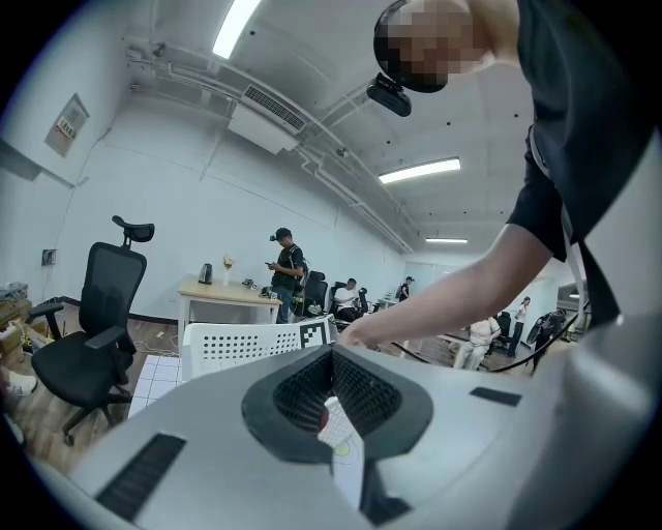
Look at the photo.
For the spot at pixel (333, 209) versus the spot at pixel (302, 303), the deeper object is the spot at pixel (333, 209).
The 3D distance between the spot at pixel (258, 228) and the spot at pixel (353, 294) comes to 2.27 m.
Along the camera's viewing axis, the spot at pixel (307, 162) is 2.20 m out.
Measured from the camera, the spot at pixel (348, 237) is 3.77 m away.
The distance from the camera to the spot at pixel (320, 192) comes out to 3.07 m.
